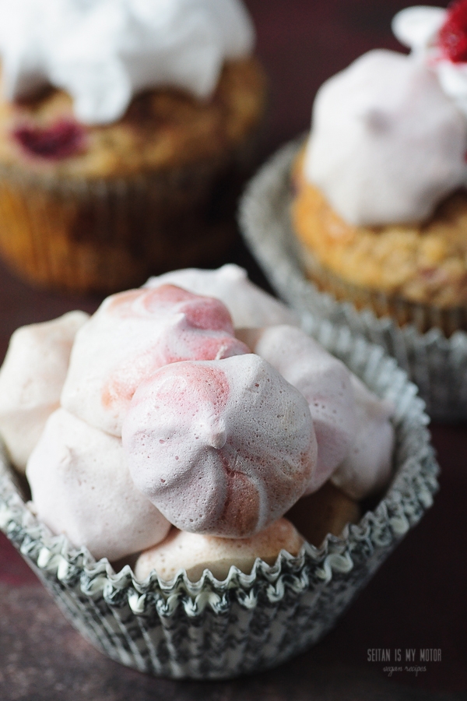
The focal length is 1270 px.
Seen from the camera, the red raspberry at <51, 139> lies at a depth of 12.2 in.
